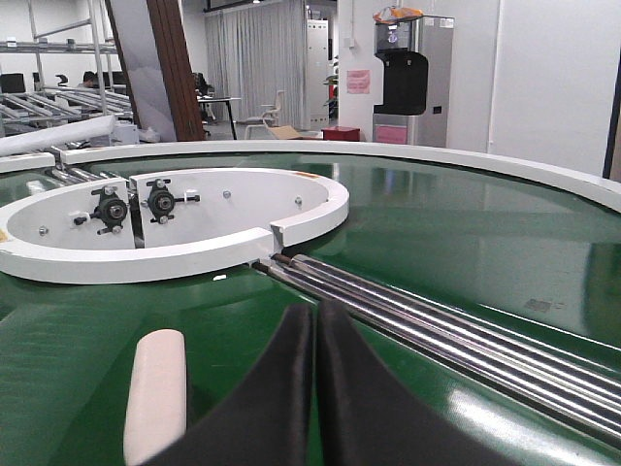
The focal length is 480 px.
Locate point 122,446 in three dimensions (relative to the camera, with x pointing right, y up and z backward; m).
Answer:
(-0.136, -0.168, -0.351)

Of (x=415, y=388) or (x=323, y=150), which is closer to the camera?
(x=415, y=388)

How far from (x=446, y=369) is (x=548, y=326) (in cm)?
14.4

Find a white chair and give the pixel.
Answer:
[270,111]

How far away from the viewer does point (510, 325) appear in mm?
501

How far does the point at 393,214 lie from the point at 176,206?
52.4 cm

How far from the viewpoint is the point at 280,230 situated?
27.73 inches

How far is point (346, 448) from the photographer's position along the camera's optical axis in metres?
0.065

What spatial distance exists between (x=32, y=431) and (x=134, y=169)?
1125 mm

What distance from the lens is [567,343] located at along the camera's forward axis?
0.467 meters

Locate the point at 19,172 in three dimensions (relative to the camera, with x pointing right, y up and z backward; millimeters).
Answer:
(-824, 123, -1375)

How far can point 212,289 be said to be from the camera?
59.9 cm

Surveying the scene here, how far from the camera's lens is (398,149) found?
1.494m

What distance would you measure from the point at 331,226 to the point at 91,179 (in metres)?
0.779

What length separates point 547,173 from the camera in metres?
1.086

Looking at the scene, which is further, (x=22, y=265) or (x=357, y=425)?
(x=22, y=265)

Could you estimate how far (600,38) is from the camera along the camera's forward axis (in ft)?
8.950

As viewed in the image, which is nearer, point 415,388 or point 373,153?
point 415,388
